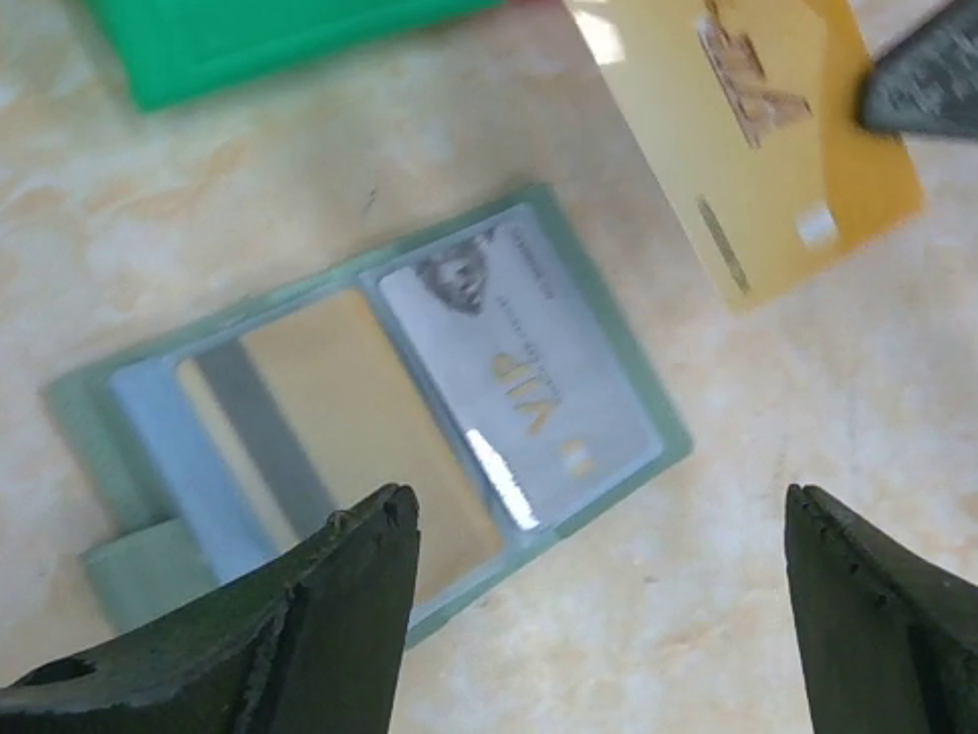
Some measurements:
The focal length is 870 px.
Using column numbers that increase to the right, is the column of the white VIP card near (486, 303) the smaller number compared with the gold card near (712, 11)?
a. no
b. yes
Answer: b
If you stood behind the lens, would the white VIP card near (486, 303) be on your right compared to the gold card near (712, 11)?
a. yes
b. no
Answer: b
